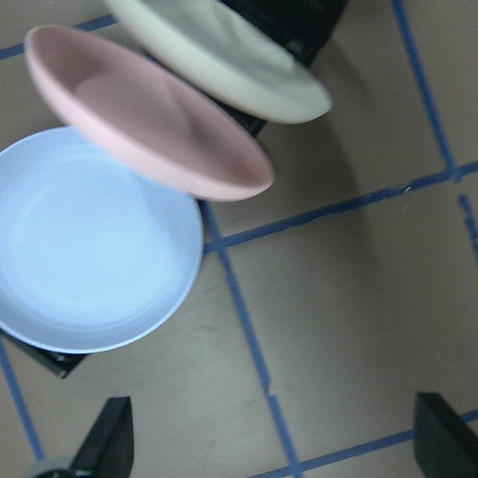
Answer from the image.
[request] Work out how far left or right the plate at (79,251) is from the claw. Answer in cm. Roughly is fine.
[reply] Probably 16 cm left.
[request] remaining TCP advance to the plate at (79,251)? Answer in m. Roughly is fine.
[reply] 0.27 m more.
